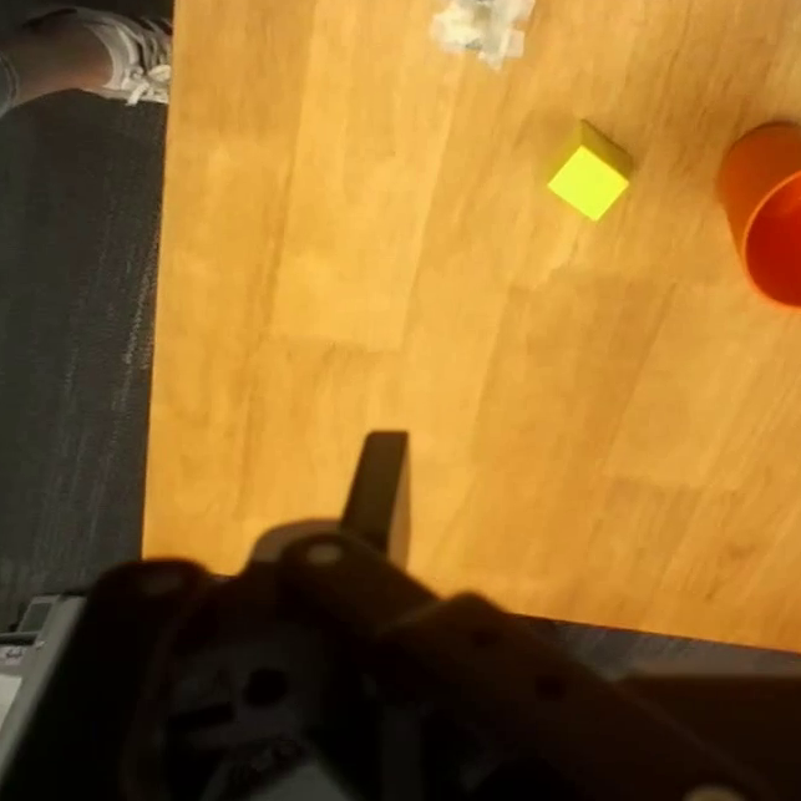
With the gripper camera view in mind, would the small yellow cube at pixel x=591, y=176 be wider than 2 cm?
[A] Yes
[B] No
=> [A]
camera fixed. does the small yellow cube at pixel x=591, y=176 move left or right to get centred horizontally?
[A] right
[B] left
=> [B]
